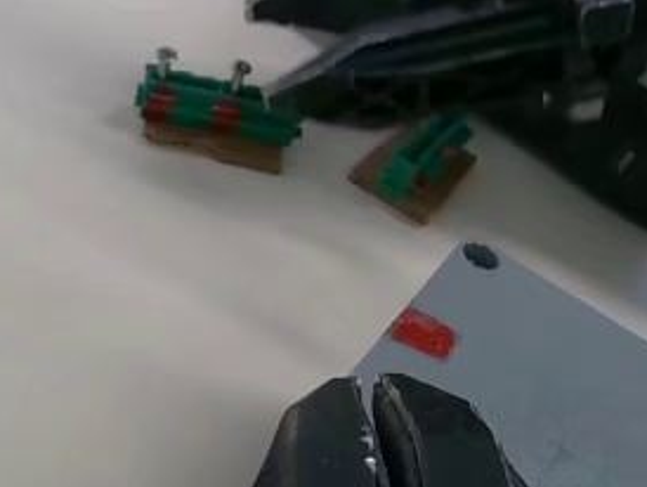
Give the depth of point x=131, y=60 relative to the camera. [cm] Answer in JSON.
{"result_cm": 29}
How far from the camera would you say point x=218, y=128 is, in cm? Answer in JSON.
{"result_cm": 26}
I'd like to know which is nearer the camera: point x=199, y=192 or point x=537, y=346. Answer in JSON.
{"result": "point x=537, y=346"}
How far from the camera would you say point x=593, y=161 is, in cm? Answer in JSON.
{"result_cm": 29}
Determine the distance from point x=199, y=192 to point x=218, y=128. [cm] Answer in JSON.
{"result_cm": 2}
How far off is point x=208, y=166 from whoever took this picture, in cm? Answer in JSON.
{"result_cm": 26}
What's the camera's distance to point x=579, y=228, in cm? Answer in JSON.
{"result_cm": 29}
